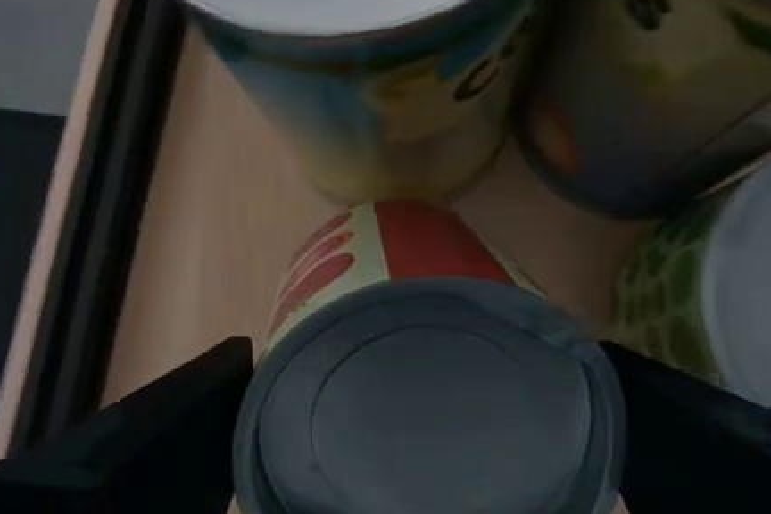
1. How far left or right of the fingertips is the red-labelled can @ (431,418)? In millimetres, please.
Left: 2 millimetres.
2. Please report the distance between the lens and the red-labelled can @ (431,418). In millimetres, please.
93 millimetres.
